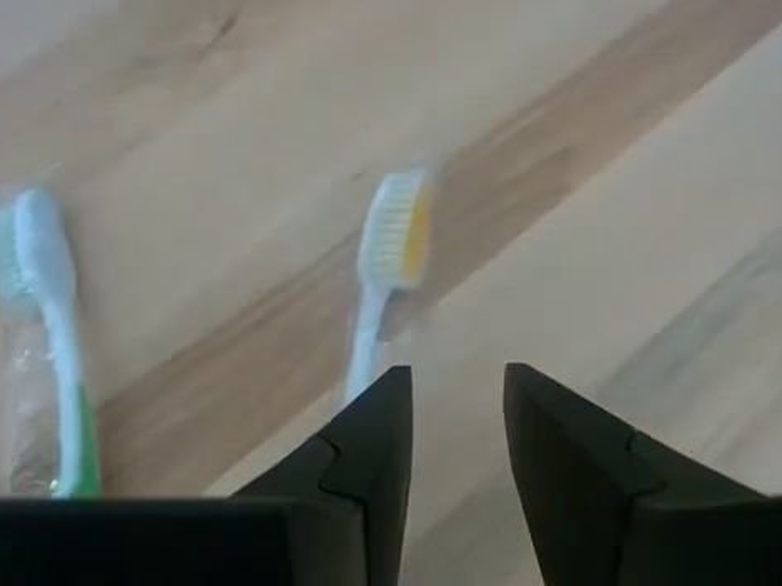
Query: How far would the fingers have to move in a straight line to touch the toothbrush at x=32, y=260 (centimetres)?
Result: It measures 12.3 centimetres.
